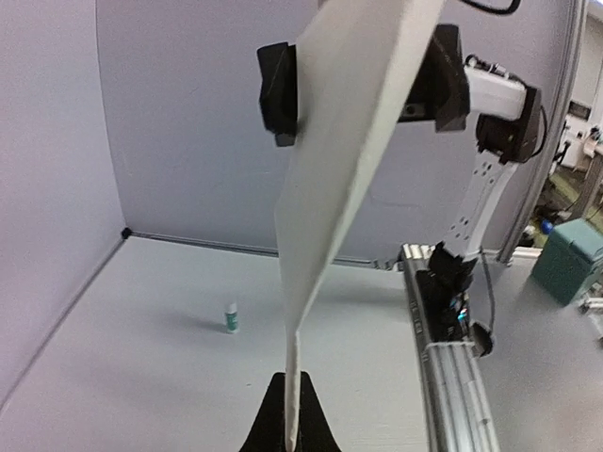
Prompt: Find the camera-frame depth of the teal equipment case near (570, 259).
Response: Approx. 57.5 centimetres

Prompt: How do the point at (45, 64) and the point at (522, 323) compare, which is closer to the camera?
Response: The point at (45, 64)

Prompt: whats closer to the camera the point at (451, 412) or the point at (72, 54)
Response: The point at (451, 412)

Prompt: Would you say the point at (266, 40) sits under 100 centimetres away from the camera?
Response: Yes

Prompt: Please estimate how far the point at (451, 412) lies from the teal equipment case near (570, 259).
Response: Approx. 49.7 centimetres

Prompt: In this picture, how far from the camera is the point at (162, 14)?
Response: Approx. 52.4 centimetres

